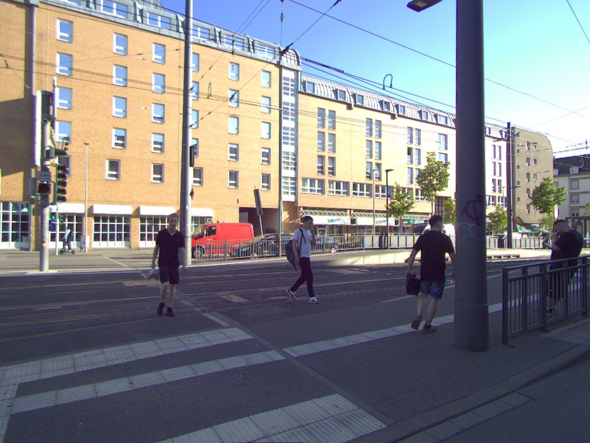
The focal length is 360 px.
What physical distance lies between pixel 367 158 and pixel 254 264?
3707cm

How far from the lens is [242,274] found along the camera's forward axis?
1133cm

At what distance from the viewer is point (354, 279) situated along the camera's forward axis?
10793 millimetres

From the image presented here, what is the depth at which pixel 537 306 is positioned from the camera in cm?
535

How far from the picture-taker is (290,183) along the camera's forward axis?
42012mm

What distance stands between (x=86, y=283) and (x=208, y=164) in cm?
2829

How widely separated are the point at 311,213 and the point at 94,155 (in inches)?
915

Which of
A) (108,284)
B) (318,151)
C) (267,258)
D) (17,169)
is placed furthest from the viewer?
(318,151)

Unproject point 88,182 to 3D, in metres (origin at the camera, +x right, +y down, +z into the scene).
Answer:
(-17.92, -3.26, 30.61)

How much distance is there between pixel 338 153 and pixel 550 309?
40635 millimetres

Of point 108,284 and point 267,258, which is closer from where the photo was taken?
point 108,284

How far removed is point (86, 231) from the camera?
30.5 m

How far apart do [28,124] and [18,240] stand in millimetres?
9101

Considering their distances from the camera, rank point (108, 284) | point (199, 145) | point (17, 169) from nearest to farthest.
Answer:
point (108, 284)
point (17, 169)
point (199, 145)

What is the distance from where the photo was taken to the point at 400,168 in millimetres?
51516

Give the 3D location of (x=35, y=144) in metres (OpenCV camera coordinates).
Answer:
(-20.61, -5.87, 27.75)

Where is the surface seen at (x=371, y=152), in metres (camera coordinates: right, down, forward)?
(10.10, -8.79, 48.68)

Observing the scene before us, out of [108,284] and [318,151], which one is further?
[318,151]

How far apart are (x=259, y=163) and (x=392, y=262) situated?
1015 inches

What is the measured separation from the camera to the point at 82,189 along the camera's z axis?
30386 millimetres

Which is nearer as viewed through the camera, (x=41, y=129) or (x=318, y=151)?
(x=41, y=129)

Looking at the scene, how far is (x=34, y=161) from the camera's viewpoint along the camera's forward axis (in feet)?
90.9

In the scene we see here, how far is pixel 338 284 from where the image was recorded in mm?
9439
